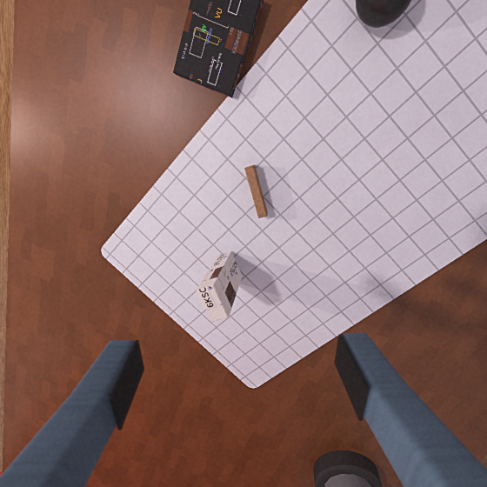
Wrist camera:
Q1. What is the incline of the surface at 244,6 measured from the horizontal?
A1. 0 degrees

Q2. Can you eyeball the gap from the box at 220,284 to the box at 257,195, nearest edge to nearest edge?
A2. 2 inches

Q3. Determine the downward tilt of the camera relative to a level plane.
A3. 69 degrees

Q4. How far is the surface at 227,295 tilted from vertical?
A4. 0 degrees

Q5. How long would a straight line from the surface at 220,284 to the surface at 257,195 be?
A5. 4 inches

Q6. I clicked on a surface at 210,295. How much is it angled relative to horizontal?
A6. 0 degrees

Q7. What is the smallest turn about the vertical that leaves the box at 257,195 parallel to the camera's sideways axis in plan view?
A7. 74 degrees

